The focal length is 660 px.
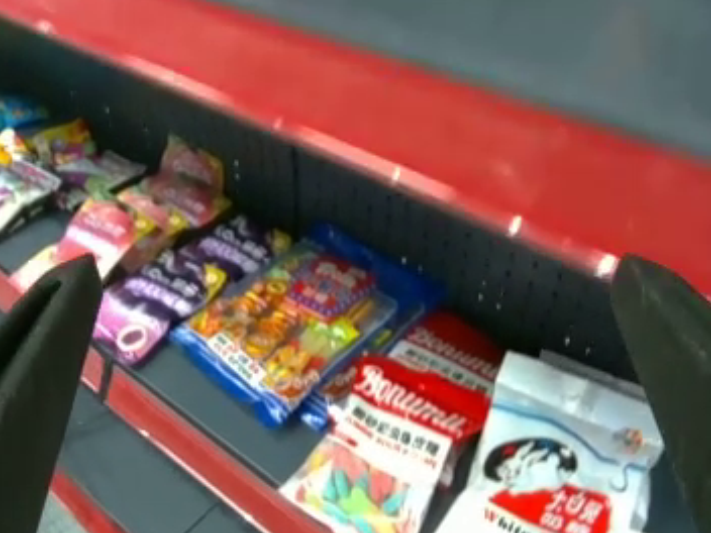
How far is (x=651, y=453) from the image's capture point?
0.560 metres

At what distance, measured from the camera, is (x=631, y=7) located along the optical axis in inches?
11.53

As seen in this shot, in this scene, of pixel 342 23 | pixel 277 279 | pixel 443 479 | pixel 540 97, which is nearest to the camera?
pixel 540 97

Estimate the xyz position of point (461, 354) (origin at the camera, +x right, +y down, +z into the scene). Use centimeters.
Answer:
(10.5, 8.9, 67.7)

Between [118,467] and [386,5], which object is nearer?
[386,5]

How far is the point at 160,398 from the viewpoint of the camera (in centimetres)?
63.9

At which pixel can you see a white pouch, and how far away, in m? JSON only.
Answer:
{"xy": [546, 483], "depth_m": 0.531}

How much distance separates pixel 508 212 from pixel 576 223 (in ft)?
0.073

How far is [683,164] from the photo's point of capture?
0.643 feet

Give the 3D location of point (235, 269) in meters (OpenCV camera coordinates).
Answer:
(-0.138, 0.004, 0.757)

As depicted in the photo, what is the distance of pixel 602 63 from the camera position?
0.243 meters

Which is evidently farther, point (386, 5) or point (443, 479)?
point (443, 479)

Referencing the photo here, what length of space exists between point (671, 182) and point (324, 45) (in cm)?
13.0

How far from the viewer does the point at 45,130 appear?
3.380 feet

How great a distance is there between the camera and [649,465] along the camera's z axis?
0.556m

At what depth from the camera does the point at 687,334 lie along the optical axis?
0.106 m

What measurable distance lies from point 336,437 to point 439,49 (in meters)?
0.401

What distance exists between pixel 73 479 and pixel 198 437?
0.517m
